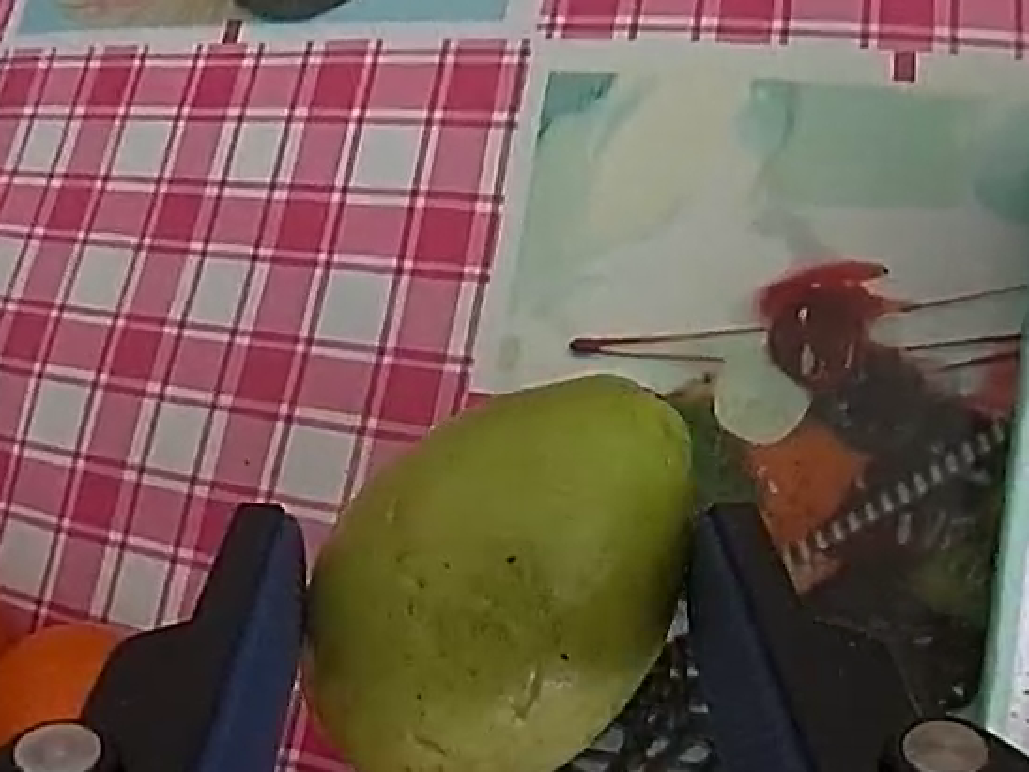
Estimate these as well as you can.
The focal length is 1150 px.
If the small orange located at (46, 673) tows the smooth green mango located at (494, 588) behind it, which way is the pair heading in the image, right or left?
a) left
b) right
a
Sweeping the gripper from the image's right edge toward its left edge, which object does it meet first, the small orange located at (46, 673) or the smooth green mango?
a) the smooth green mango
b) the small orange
a
